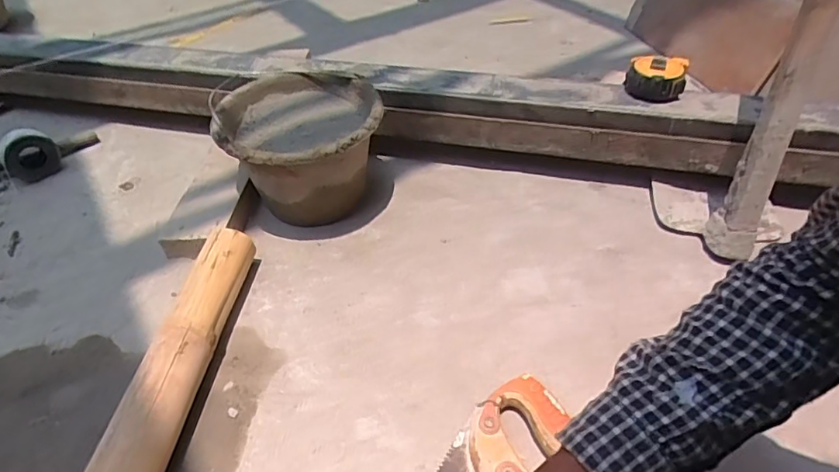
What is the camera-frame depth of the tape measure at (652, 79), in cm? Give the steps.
Opposite edges: (623, 81), (686, 81)
Physical size across the view: about 9.7 cm
Apparent size = 686 - 623 = 63 px
Focal length: about 530 px
Distance = focal length * physical size / apparent size = 530 * 9.7 / 63 = 81.6 cm
